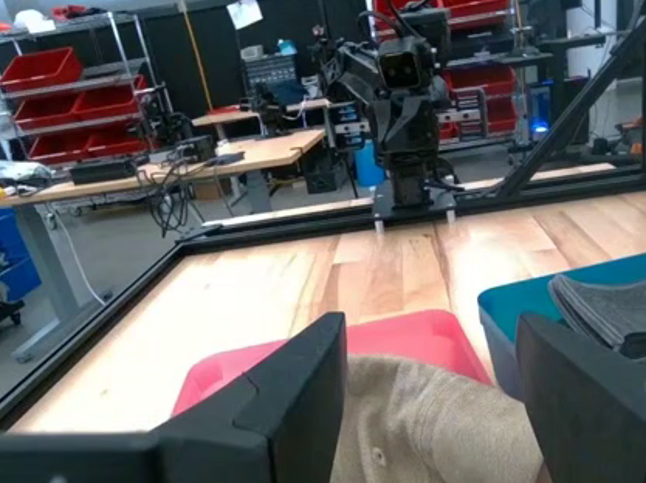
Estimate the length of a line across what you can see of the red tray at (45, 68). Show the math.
Physical span ≈ 78.2 cm
Opposite edges: (2, 76), (80, 63)
Span in pixels = √((80 − 2)² + (76 − 63)²) = 79 px
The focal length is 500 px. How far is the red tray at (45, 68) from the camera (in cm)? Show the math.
Distance = focal length × physical span / span in pixels = 500 × 78.2 / 79 = 494.9 cm
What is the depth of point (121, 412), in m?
0.424
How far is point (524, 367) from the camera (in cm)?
9.9
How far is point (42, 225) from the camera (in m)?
3.073
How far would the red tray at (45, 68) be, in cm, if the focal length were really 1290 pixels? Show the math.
Distance = focal length × physical span / span in pixels = 1290 × 78.2 / 79 = 1276.9 cm
